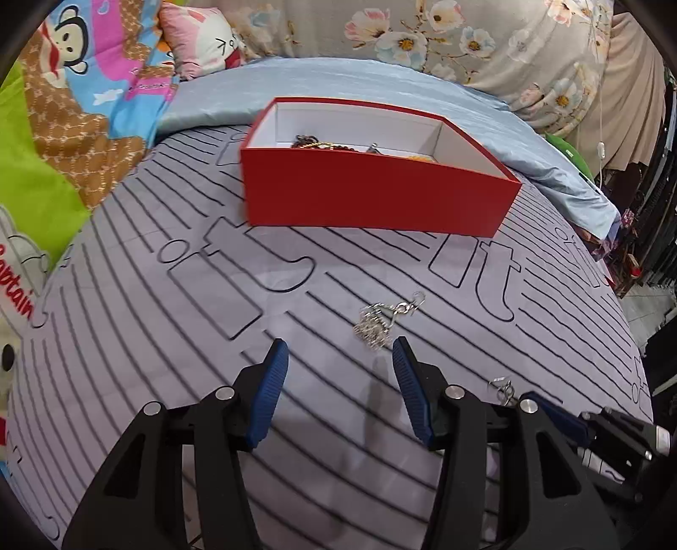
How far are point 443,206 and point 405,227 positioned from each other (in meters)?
0.04

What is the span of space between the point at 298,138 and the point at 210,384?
0.29 metres

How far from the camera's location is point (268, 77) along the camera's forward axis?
50.4 centimetres

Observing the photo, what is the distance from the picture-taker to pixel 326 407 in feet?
0.39

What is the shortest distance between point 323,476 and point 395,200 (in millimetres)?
181

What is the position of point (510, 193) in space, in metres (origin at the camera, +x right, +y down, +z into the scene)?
(0.147, -0.070, 0.180)

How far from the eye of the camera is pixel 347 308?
15.7 cm

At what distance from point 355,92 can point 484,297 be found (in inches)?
18.31

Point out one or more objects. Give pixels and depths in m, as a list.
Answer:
- red box (372,199): 0.182 m
- light blue cover (295,83): 0.444 m
- silver filigree earring (378,326): 0.151 m

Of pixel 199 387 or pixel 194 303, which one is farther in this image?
pixel 194 303

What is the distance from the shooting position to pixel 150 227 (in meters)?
0.18

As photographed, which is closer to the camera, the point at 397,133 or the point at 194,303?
the point at 194,303

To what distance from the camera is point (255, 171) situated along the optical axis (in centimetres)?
15.6

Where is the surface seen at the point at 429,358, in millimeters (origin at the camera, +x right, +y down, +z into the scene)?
(53, 49, 141)

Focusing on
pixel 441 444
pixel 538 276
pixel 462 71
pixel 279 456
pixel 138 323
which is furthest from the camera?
pixel 462 71

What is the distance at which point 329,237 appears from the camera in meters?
0.19

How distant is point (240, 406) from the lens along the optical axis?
7.2 cm

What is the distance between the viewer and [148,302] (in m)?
0.14
